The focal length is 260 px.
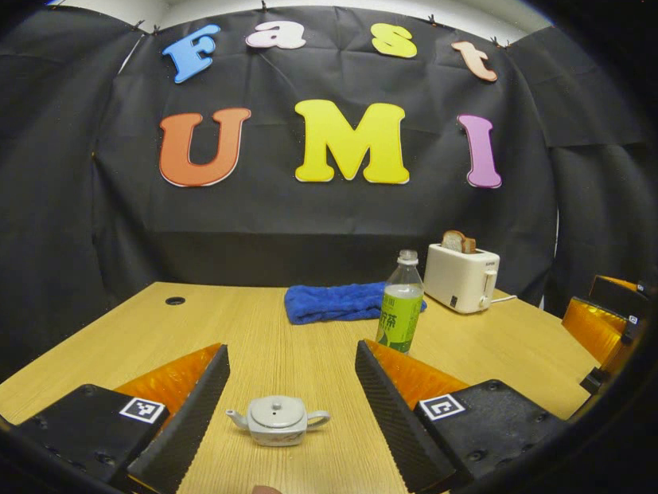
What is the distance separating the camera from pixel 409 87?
0.668 metres

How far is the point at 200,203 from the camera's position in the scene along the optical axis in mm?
641

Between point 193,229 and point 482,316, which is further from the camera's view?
point 193,229

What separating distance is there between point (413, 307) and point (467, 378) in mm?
178

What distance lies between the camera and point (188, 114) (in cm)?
61.6

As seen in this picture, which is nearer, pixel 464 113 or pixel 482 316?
pixel 482 316

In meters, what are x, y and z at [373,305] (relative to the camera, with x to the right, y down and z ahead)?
(0.100, 0.143, 0.536)

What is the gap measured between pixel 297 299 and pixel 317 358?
18.7 centimetres

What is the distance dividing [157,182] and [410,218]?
30.19 inches

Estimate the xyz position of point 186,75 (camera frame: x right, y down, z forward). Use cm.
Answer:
(-46.7, -69.5, 59.2)

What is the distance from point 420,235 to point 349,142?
1.199 feet

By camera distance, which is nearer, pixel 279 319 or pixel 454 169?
pixel 279 319

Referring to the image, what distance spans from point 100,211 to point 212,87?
0.604m

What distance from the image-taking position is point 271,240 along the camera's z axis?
0.678 metres

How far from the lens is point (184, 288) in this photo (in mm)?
636

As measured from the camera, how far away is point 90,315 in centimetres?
52.2

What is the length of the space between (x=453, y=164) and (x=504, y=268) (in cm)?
44.1

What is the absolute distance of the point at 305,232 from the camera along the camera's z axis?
0.686 metres

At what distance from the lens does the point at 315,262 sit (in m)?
0.703

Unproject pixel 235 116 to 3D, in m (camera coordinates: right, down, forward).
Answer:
(-0.266, -0.450, 0.638)

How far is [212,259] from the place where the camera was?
0.669 meters
